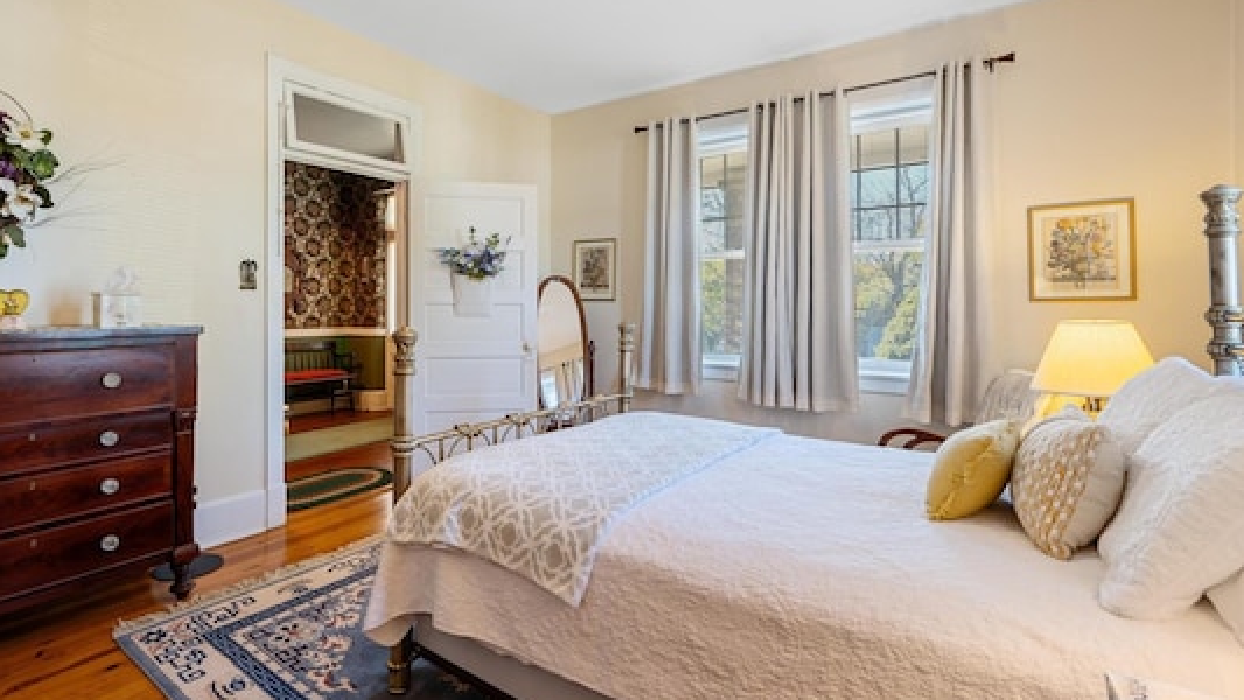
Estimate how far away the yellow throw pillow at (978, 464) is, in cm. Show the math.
Edge pixels: (985, 422), (956, 520)
True size ≈ 24.4 cm
Apparent size = √((985 − 956)² + (520 − 422)²) = 102 px
Focal length ≈ 600 px
Depth = focal length × true size / apparent size = 600 × 24.4 / 102 = 143.5 cm
